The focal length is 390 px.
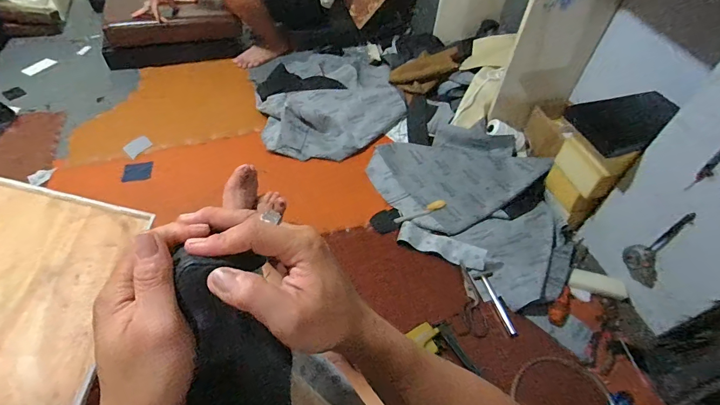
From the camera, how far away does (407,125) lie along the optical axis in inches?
55.87

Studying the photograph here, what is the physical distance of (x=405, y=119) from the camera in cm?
142.6

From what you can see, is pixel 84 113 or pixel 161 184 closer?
pixel 161 184

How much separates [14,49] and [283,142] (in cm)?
122.3

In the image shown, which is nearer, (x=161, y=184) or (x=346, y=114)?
(x=161, y=184)

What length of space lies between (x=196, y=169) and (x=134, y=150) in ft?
0.89

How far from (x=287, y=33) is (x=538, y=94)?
1017 mm

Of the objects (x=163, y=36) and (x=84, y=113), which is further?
(x=163, y=36)

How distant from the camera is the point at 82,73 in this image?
147.0 cm

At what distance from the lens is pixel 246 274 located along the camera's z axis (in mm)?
266

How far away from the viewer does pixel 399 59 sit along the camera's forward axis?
1655 millimetres

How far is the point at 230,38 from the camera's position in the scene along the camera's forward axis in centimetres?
156.0

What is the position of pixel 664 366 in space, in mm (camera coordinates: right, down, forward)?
(767, 412, 971)

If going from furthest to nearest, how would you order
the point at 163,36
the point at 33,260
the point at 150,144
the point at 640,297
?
the point at 163,36
the point at 150,144
the point at 640,297
the point at 33,260

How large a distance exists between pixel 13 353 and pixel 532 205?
1.26 metres

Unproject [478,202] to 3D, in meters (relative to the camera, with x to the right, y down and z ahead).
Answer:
(0.359, 0.001, 1.170)

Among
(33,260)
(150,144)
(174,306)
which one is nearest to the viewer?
(174,306)

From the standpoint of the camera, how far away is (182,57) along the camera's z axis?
1.58 metres

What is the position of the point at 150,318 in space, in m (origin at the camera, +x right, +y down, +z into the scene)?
(-0.133, 0.074, 0.244)

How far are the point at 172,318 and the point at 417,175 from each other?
1.05 meters

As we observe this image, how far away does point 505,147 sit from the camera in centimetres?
131.1

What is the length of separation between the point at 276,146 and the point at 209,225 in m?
1.01

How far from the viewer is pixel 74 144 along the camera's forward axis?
4.125 feet
